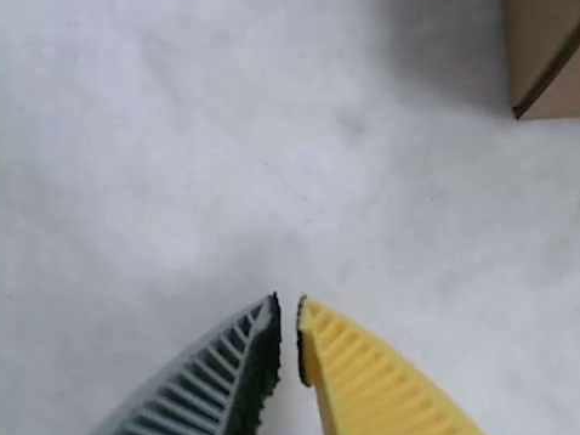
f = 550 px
[INFO] far object the point at (493, 373) vs the point at (111, 229): the point at (111, 229)
[INFO] camera depth of the point at (211, 256): 18.2 cm
[INFO] the point at (189, 34) z distance from camera: 19.8 cm
[INFO] depth reading for the point at (109, 233): 18.9 cm
[INFO] the point at (23, 151) distance to camera: 19.9 cm
[INFO] the point at (359, 68) depth value: 18.7 cm
[INFO] distance between the point at (211, 256) and the point at (189, 34): 8.1 cm
